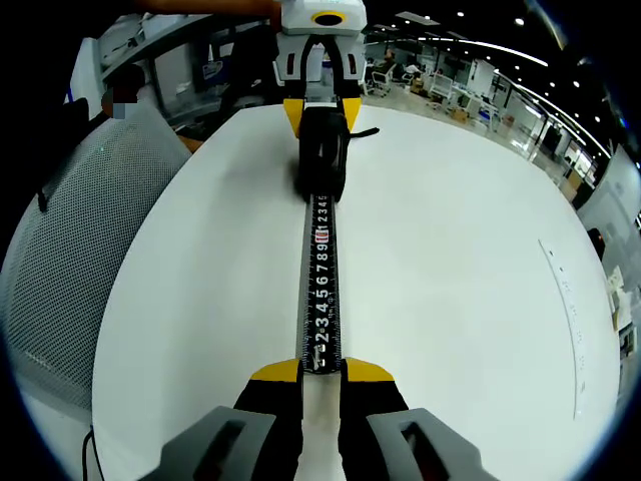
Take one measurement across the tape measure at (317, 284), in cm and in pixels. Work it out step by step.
Physical size ~ 2.1 cm
Edge pixels: (306, 284), (338, 284)
Size in the image = 338 - 306 = 32 px
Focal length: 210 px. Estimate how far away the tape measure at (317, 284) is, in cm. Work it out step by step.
Distance = focal length * physical size / size in the image = 210 * 2.1 / 32 = 13.8 cm
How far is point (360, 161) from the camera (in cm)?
25.7
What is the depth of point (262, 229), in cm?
18.5
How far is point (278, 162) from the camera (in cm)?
25.1
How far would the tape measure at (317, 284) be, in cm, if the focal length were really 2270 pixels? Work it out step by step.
Distance = focal length * physical size / size in the image = 2270 * 2.1 / 32 = 149.0 cm
